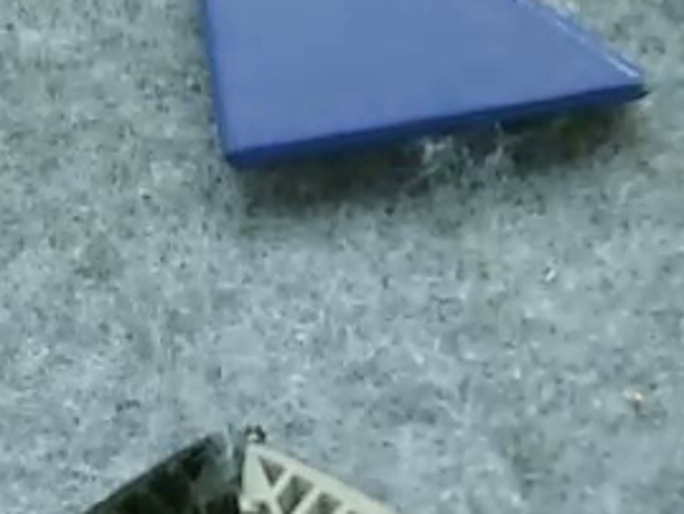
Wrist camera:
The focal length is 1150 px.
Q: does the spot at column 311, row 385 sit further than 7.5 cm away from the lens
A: Yes.
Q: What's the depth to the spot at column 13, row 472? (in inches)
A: 5.3 in.
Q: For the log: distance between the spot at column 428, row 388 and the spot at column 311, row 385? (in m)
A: 0.014 m.
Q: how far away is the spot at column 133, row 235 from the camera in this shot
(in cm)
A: 13.7 cm.
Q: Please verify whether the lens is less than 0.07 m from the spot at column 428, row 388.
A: No.
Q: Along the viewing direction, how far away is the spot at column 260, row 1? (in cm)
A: 12.8 cm.
